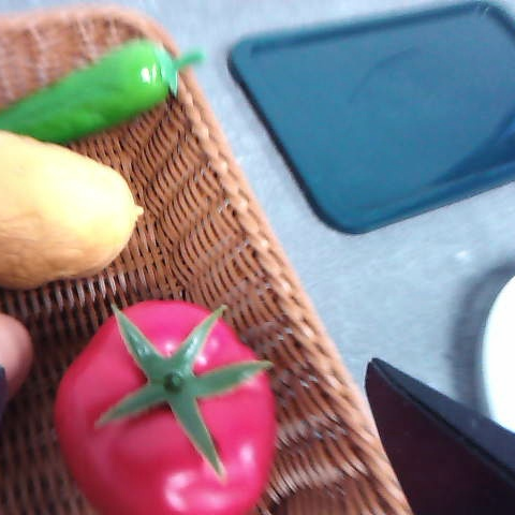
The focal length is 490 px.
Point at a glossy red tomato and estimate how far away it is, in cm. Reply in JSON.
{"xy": [166, 420], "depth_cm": 15.1}
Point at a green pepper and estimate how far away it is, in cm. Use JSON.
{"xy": [53, 108], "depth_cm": 23.8}
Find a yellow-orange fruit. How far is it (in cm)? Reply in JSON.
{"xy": [13, 209], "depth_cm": 19.0}
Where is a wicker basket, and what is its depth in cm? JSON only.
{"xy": [223, 235], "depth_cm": 22.1}
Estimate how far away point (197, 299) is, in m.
0.240
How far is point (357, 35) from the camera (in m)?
0.375
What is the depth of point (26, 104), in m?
0.244
